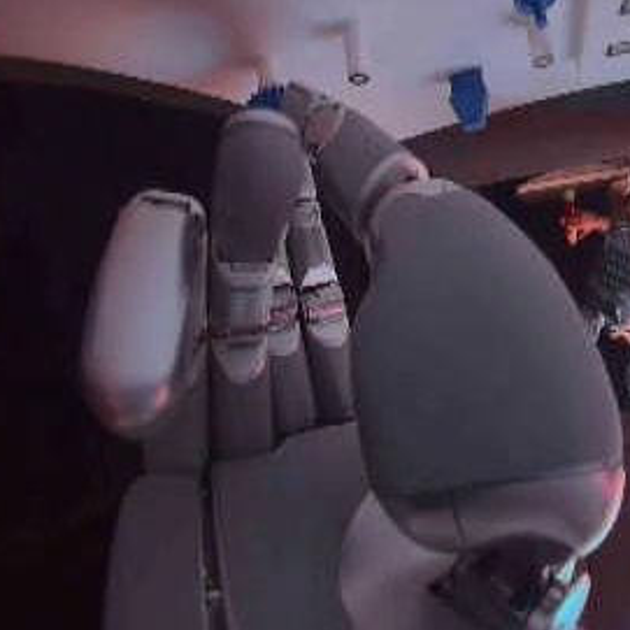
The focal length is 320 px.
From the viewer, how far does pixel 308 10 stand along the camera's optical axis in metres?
0.09

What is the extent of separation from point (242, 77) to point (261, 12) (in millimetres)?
41

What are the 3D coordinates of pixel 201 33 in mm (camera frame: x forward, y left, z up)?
(88, 44, 75)

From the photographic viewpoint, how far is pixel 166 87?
0.12m

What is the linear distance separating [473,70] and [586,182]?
1647 mm

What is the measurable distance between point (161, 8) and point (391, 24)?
0.08m

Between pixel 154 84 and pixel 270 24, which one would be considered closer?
pixel 270 24

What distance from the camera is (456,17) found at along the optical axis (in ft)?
0.28

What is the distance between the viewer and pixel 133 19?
2.92 inches

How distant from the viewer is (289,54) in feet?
0.36

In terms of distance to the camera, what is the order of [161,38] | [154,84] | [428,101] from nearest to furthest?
[161,38] < [154,84] < [428,101]

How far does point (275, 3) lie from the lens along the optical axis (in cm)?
8.0

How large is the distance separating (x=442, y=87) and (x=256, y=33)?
11.0 cm

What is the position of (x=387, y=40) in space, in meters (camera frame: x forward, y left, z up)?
(0.103, -0.027, 0.088)

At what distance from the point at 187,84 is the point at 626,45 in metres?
0.20

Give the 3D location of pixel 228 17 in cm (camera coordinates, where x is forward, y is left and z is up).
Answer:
(8.3, 3.2, 7.6)

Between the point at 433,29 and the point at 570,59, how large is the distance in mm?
87

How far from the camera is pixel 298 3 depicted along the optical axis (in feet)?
0.26

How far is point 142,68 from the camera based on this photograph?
0.10 meters

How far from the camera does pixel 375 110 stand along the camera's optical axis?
17.2cm

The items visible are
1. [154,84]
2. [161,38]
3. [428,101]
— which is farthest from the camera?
[428,101]
